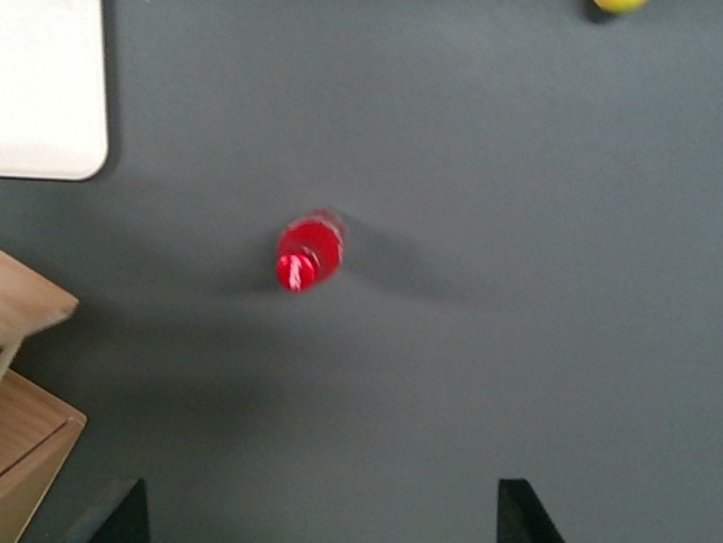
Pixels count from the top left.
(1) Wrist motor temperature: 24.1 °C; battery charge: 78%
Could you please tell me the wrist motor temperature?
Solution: 24.1 °C
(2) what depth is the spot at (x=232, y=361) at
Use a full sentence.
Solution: The spot at (x=232, y=361) has a depth from the camera of 62.7 cm.
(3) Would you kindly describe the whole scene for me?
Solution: A small red bottle stands on a plain grey surface, casting soft shadows. Part of a pale, round-cornered object is at the top left, with a wooden object below it at the left edge and a bit of something yellow at the top right. Two dark gripper fingers show at the bottom edge.
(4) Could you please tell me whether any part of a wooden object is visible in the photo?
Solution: Yes, part of a wooden object is visible at the left edge.
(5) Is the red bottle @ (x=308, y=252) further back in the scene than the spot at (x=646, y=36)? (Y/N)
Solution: N
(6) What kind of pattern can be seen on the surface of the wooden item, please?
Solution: A wood grain pattern.
